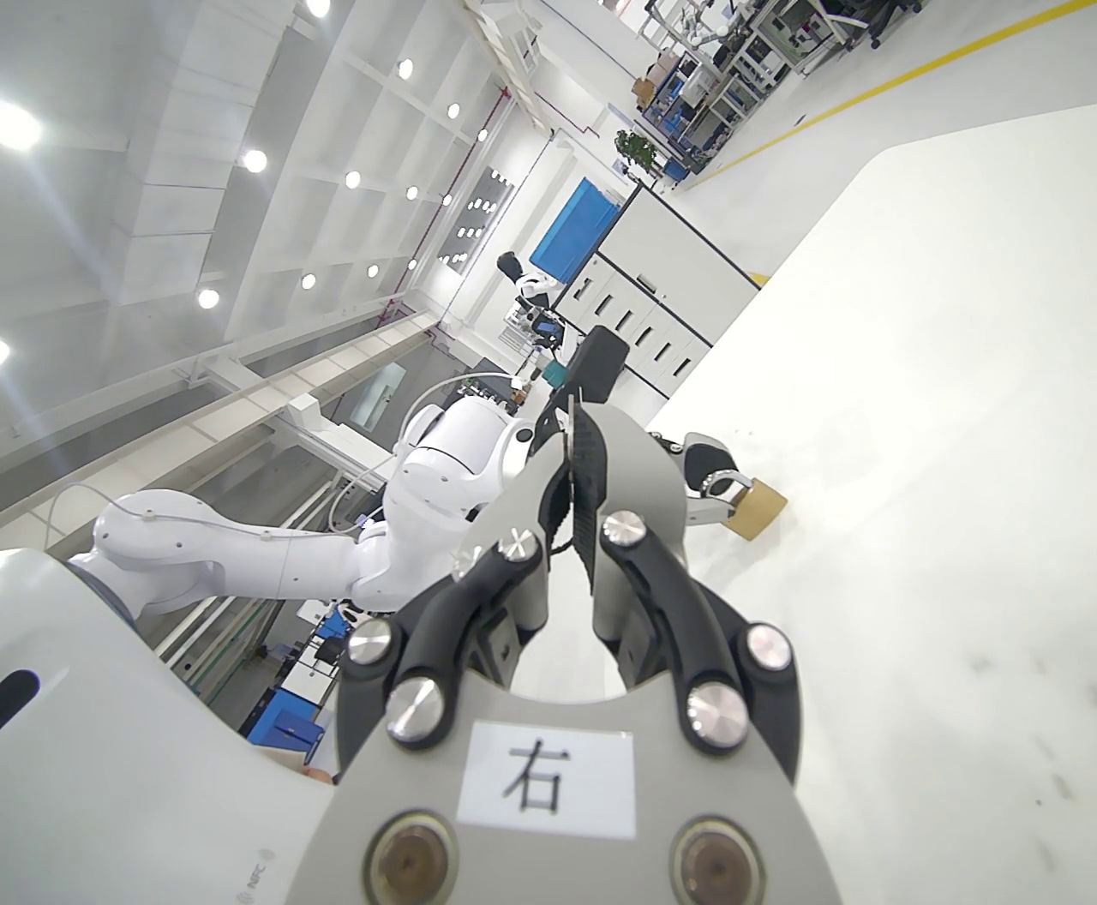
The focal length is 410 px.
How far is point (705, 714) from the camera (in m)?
0.063
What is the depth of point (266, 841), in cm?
29.6
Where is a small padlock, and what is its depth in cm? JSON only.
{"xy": [754, 511], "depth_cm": 31.4}
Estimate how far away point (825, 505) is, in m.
0.277
